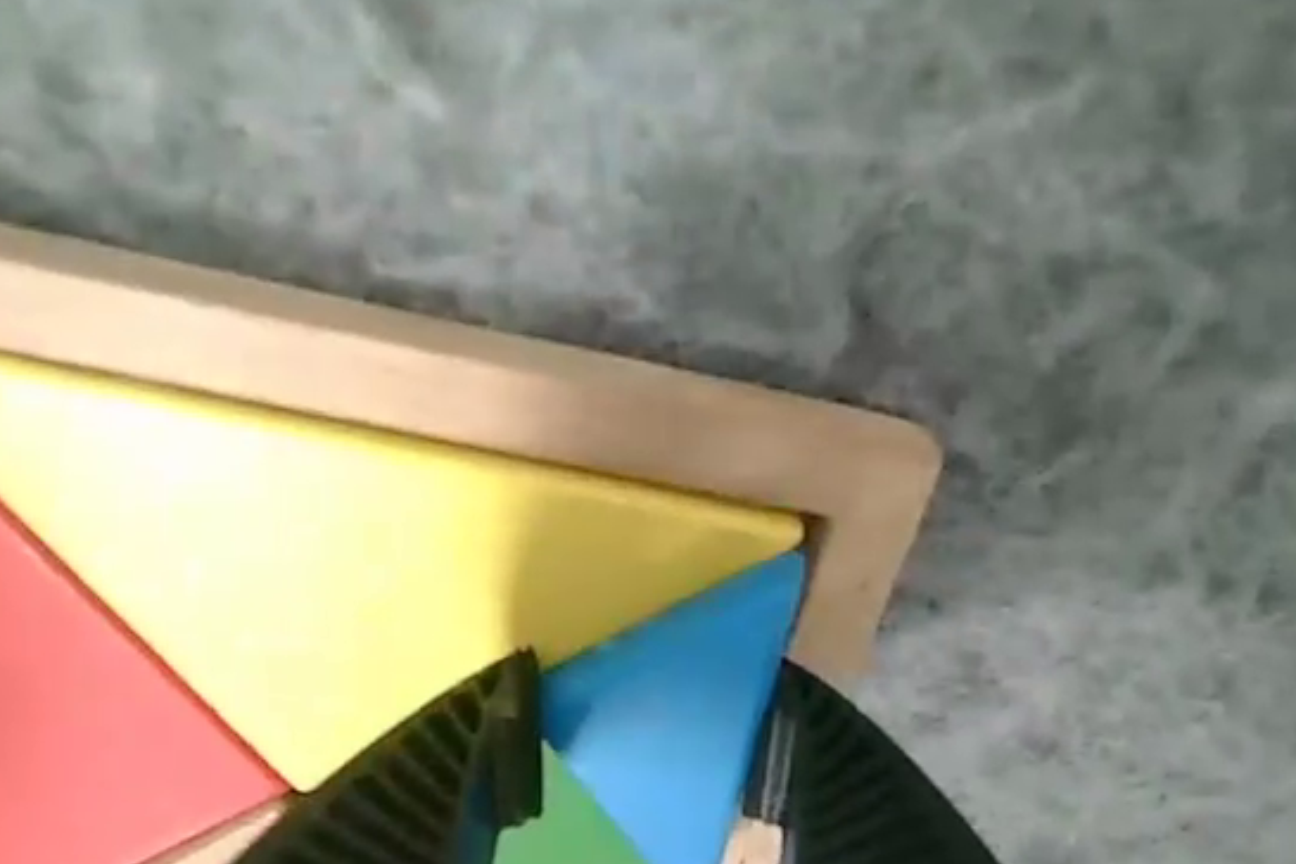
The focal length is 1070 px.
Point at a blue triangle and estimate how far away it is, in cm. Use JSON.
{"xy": [677, 677], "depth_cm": 11.6}
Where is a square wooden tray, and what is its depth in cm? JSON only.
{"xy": [345, 347], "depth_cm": 10.8}
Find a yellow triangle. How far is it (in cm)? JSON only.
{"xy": [297, 549], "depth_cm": 11.9}
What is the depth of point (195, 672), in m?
0.127
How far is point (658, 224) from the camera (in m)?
0.111
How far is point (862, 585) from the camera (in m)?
0.120
